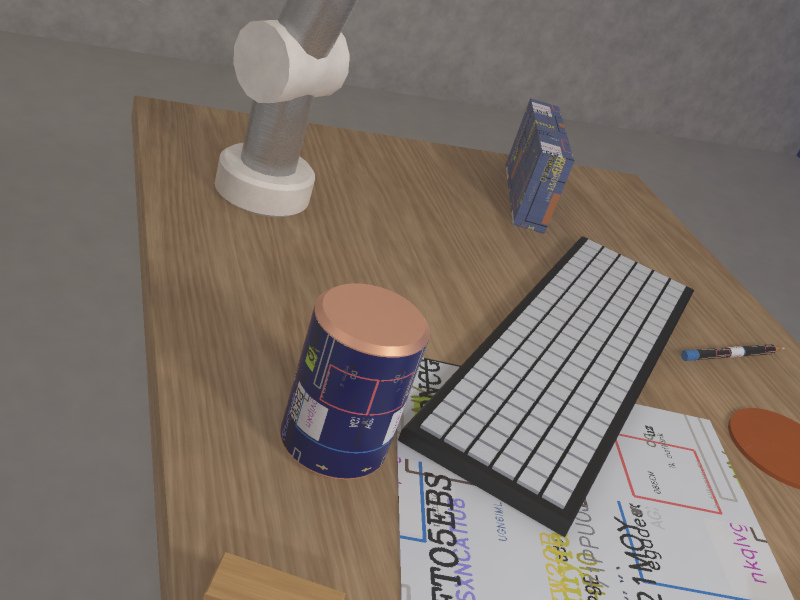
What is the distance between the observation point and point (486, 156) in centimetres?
114.5

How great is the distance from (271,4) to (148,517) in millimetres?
2051

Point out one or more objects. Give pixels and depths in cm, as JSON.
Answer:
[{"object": "keyboard", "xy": [553, 384], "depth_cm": 72.6}, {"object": "box", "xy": [538, 166], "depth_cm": 96.1}]

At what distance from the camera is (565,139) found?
39.48 inches

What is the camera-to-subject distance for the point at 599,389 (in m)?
0.739

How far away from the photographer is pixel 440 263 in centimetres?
88.0

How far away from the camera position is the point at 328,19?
768 mm

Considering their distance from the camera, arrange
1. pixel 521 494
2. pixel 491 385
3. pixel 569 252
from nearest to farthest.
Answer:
pixel 521 494 < pixel 491 385 < pixel 569 252

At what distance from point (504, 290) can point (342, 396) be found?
348 millimetres

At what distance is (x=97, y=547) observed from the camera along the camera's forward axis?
4.379 feet

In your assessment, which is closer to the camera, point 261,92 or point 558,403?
point 558,403

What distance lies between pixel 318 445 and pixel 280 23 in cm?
39.1

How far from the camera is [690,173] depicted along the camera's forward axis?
3489 millimetres

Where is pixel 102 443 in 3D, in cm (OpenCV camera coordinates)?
(-48.8, 23.6, 150.6)

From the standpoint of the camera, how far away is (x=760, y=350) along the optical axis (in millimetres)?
897

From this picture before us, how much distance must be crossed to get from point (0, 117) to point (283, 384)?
1984 millimetres

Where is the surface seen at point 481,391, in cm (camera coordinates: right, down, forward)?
(6.2, 6.9, 69.6)

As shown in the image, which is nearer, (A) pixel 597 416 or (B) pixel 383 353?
(B) pixel 383 353
